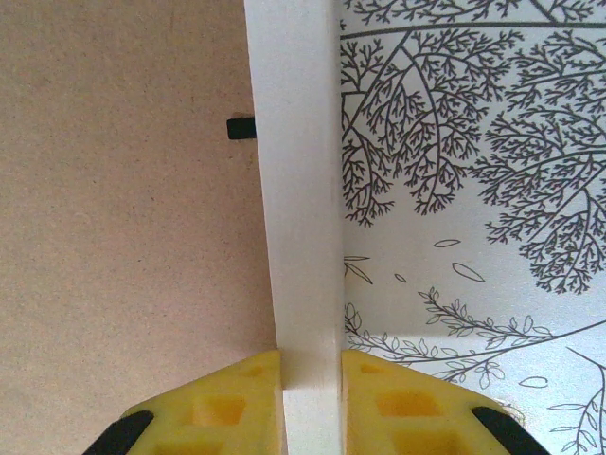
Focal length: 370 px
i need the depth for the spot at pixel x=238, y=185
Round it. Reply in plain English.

Close to 4 inches.

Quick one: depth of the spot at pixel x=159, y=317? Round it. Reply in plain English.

4 inches or so.

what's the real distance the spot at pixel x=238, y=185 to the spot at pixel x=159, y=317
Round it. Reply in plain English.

That's roughly 2 inches.

